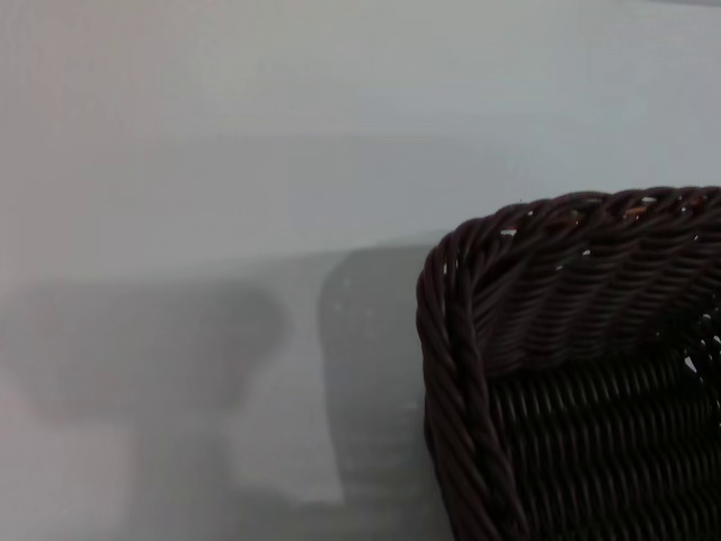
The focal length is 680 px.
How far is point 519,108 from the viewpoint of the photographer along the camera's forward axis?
42.7 cm

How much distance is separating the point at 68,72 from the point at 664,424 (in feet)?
1.168

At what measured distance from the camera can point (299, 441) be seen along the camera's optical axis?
1.044 feet

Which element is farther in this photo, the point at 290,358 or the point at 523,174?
the point at 523,174

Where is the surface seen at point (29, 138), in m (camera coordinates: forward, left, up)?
(0.340, 0.158, 0.066)

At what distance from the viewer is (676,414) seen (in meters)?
0.362

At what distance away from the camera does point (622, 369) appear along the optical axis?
36.7 cm

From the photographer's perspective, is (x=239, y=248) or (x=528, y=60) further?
(x=528, y=60)

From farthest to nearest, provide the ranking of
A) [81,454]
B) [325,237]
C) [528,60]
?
[528,60]
[325,237]
[81,454]

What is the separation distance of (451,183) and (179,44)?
0.169 meters

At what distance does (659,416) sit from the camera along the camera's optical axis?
35.8 centimetres

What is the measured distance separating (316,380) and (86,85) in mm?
193

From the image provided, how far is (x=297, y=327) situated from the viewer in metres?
0.340

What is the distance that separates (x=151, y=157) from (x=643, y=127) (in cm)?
30.3

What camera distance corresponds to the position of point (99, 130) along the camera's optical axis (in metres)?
0.352

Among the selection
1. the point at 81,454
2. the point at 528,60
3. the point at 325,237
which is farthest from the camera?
the point at 528,60

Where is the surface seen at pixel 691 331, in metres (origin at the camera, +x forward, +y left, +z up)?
(0.377, -0.184, -0.032)

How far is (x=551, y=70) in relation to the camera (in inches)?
17.38

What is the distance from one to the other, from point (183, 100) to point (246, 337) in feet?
0.446

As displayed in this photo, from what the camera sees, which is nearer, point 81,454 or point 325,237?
point 81,454

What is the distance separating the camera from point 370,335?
34.8cm

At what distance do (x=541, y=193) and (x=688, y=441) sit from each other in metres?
0.154

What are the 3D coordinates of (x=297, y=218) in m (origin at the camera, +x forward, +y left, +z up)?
(0.361, 0.029, 0.029)
